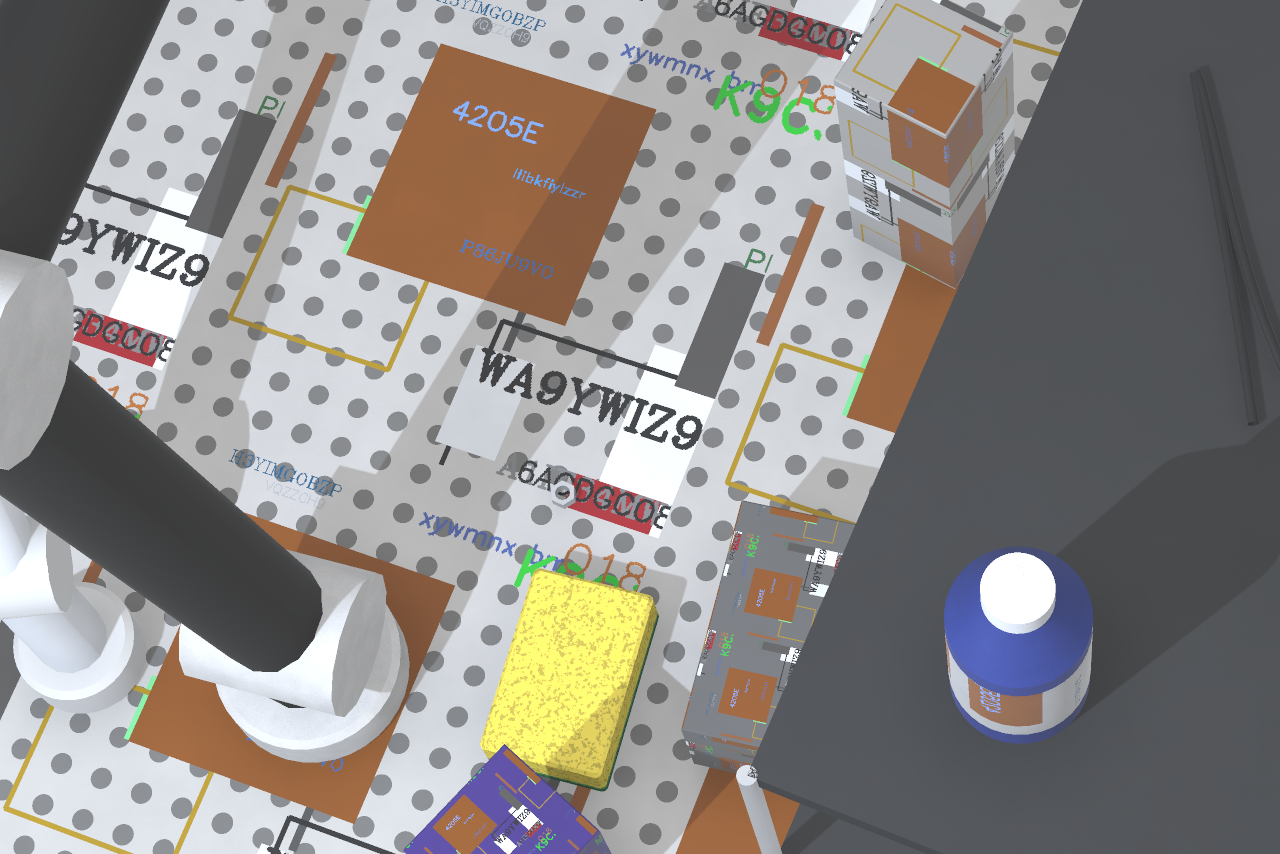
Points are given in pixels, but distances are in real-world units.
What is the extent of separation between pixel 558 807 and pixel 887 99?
397 mm

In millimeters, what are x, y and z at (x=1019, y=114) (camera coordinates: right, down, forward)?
(218, -180, 1903)

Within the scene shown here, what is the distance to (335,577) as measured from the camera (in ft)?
5.642

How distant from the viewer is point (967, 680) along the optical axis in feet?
4.480

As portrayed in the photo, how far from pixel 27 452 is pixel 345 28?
0.778 metres

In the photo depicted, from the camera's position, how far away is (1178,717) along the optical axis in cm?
142.0

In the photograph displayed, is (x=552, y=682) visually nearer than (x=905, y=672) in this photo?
No

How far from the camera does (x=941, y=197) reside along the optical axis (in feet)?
5.772

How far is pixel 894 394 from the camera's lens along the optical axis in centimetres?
185.1

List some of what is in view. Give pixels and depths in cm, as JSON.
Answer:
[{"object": "box", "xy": [758, 628], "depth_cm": 173.8}]

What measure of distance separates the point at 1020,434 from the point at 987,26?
31.1 centimetres

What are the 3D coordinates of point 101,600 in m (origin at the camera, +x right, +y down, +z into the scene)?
(-0.297, 0.096, 1.823)

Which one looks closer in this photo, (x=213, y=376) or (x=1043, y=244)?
(x=1043, y=244)

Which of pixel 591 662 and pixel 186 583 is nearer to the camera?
pixel 186 583

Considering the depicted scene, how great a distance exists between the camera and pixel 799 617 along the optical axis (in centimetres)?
173.8

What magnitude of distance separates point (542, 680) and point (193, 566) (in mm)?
323

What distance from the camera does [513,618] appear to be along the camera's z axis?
1830 millimetres

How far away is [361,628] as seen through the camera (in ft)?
5.693
